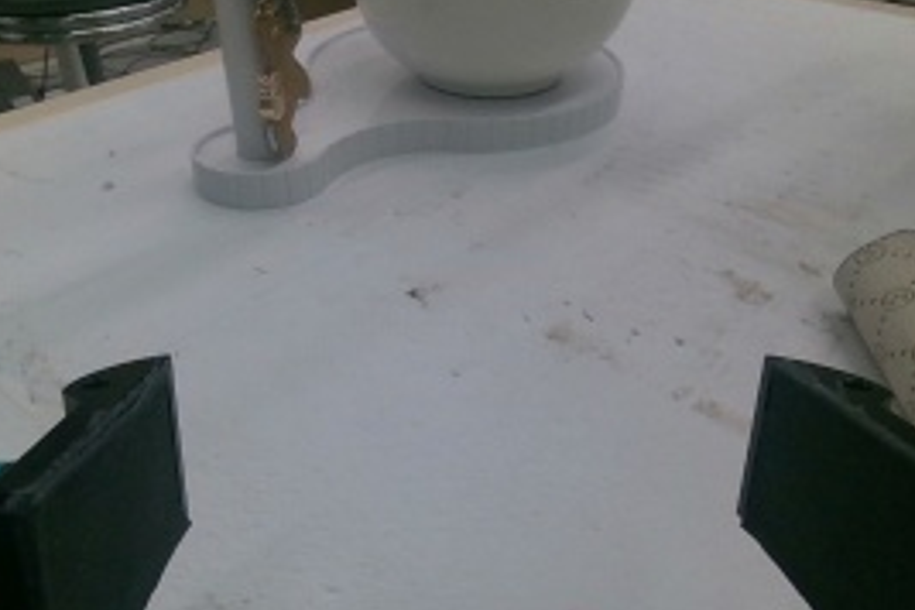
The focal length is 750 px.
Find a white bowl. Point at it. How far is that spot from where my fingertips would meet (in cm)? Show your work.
Where the fingertips would meet: pixel (461, 440), depth ≈ 11.4 cm
White bowl: pixel (491, 39), depth ≈ 32.2 cm
Ahead = object depth - fingertip depth = 32.2 - 11.4 = 20.8 cm
Right of the fingertips ≈ 3.1 cm
Down from the fingertips ≈ -16.0 cm
Straight-line distance = √(ahead² + right² + down²) = √(20.8² + 3.1² + (-16.0)²) = 26.4 cm
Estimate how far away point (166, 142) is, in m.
0.356
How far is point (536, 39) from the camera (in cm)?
32.3
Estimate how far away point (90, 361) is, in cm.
23.3
